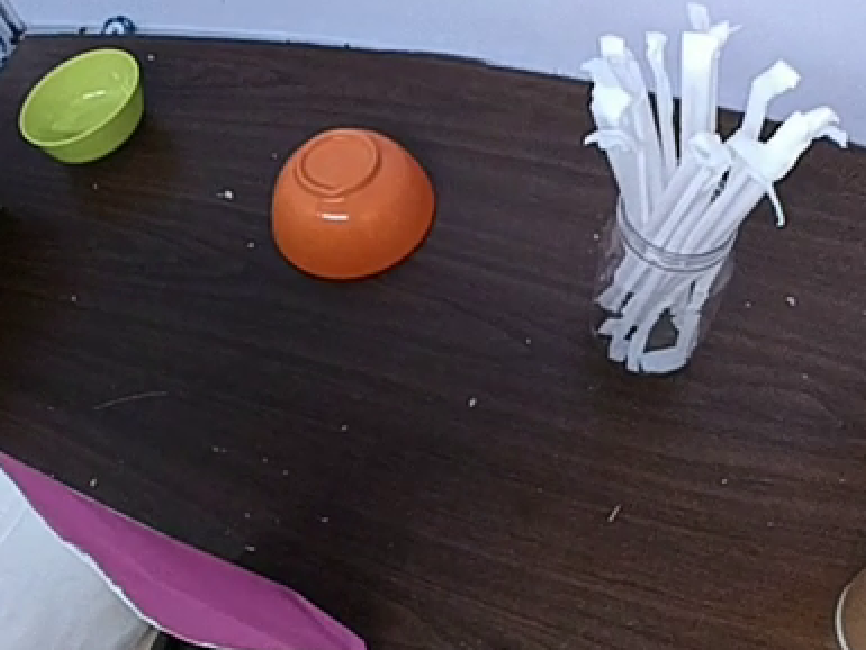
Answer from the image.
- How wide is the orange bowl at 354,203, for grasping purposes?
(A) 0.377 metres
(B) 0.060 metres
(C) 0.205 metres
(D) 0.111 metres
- D
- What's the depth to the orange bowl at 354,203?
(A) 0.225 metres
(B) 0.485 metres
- B
